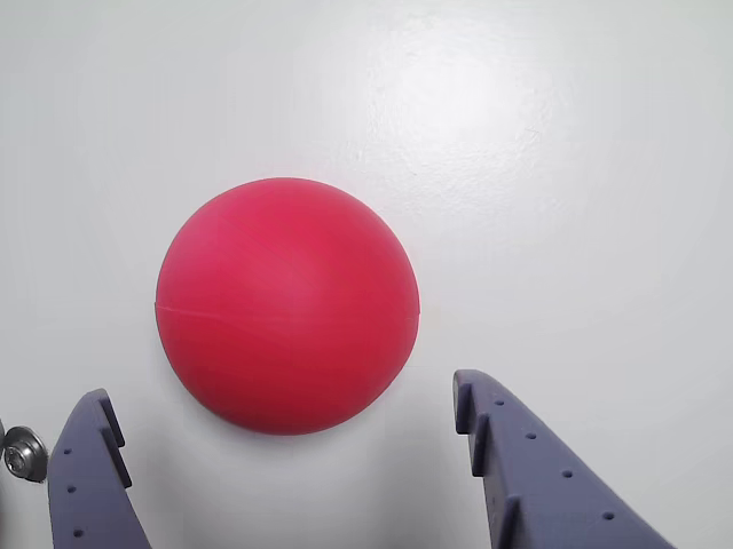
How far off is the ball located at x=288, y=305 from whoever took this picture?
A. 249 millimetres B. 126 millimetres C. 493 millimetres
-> B.
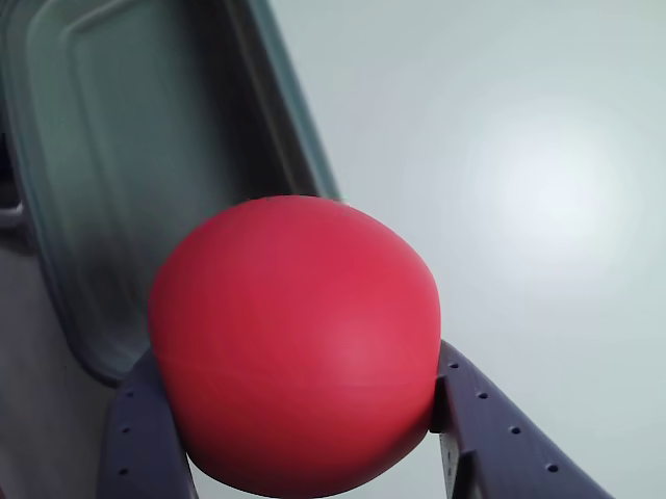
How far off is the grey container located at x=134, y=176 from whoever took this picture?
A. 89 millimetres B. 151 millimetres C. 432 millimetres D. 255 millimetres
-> D.
